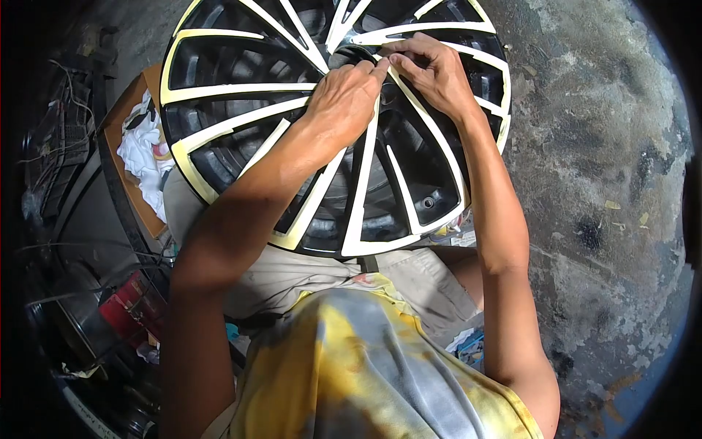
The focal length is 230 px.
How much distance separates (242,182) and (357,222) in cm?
15.0

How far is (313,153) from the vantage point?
210 millimetres

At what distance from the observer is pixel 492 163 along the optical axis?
0.795 ft

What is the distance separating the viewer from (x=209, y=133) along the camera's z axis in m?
0.217

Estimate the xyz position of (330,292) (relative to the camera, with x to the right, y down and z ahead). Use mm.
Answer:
(-45, 138, 370)

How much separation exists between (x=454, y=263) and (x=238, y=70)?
64.7 centimetres

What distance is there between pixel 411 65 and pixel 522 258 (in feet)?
0.996

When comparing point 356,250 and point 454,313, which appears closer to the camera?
point 356,250

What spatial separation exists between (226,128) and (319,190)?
0.141 meters

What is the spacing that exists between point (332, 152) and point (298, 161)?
1.42 inches

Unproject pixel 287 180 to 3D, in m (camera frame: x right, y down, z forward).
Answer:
(-0.066, -0.030, 0.209)

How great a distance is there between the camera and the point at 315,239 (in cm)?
29.8

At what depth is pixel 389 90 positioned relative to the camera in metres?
0.329

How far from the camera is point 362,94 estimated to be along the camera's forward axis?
0.220m

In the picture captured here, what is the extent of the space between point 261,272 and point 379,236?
186mm

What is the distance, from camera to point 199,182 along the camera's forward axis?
0.728ft

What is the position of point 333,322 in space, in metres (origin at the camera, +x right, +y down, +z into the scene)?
(-0.033, 0.155, 0.289)

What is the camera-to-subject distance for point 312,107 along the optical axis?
8.57 inches

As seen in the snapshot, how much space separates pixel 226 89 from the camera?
8.14 inches
